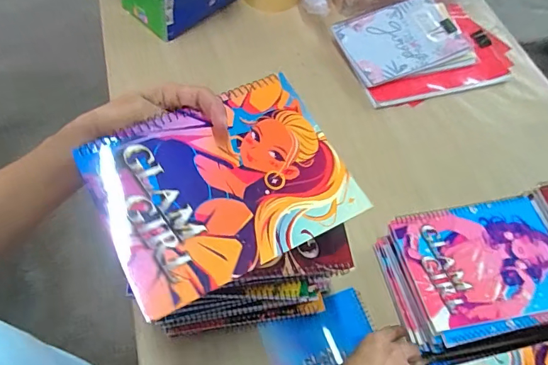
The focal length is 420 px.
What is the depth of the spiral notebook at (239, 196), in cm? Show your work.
Edges: (110, 238), (321, 132)
Physical size ~ 18.6 cm
Apparent size = sqrt((321 - 110)**2 + (238 - 132)**2) = 236 px
Depth = focal length * physical size / apparent size = 420 * 18.6 / 236 = 33.1 cm
